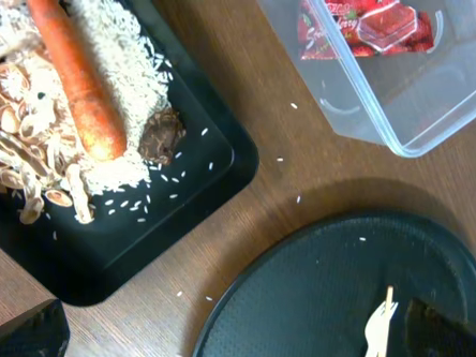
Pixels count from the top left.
delta to the rice-like scraps at (x=127, y=64) (gripper frame) = left: 8.5 cm; up: 4.4 cm; forward: 20.8 cm
the carrot at (x=79, y=79) lateral side = left
hand lateral shift for the shallow black tray at (x=201, y=183) = left: 3.3 cm
claw tip to the red-and-white wrapper at (x=360, y=25) distance = 29.5 cm
